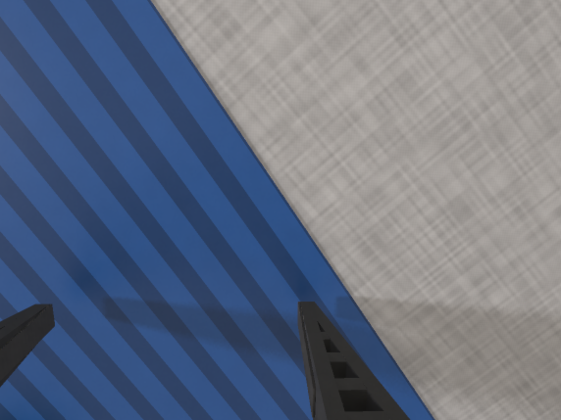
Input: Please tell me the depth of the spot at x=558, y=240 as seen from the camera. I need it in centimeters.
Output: 11.5 centimeters
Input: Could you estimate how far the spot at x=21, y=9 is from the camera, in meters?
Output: 0.098 meters
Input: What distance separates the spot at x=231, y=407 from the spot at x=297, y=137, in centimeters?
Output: 8.9 centimeters
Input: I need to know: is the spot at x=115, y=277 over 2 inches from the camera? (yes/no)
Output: yes
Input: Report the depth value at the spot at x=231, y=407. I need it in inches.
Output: 4.9 inches
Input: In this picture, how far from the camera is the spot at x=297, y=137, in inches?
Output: 4.2 inches
